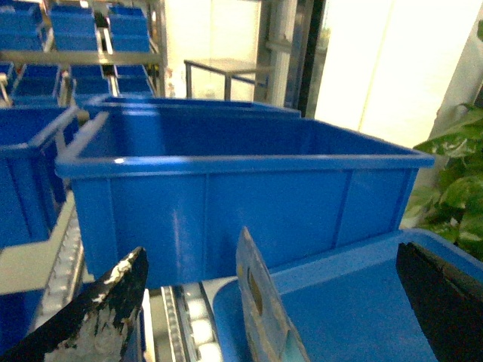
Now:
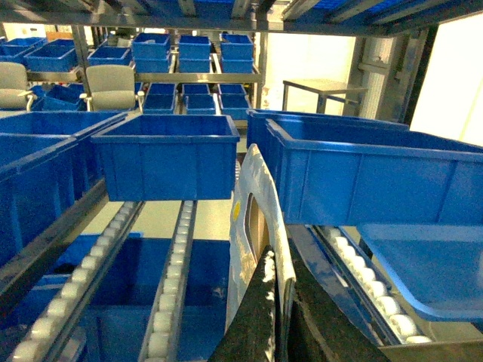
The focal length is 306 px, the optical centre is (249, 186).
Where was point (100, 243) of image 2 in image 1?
out of view
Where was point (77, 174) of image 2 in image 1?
out of view
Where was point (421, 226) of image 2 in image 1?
[312, 262]
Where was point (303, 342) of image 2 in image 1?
on the gripper
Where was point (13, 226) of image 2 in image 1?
out of view
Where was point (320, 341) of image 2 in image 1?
on the gripper
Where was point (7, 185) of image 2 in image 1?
out of view
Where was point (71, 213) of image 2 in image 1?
out of view
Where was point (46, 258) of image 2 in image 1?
out of view
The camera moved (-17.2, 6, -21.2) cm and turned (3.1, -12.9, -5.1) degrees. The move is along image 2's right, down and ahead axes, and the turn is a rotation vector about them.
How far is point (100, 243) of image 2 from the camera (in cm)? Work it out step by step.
In image 1: out of view, so can't triangulate
Depth: about 58.0 cm
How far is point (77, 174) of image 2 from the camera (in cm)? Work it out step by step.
In image 1: out of view, so can't triangulate
Depth: about 70.1 cm
